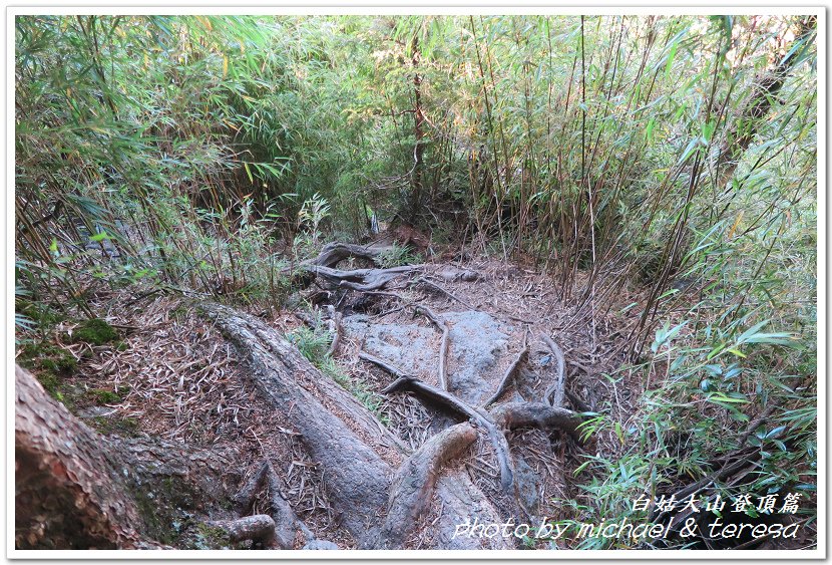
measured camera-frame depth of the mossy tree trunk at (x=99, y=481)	1.50 metres
